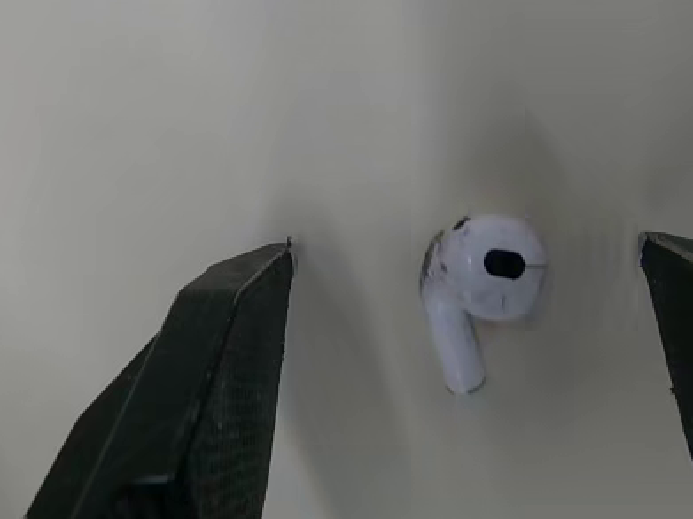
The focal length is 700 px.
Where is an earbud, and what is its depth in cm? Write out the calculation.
Position in the image: (479, 277)
Opposite edges: (434, 345), (520, 219)
Apparent size = sqrt((520 - 434)^2 + (345 - 219)^2) = 153 px
Real size: about 2.3 cm
Distance from the camera = focal length * real size / apparent size = 700 * 2.3 / 153 = 10.5 cm
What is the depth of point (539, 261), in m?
0.098
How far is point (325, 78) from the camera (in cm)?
9.4
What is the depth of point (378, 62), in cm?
9.4
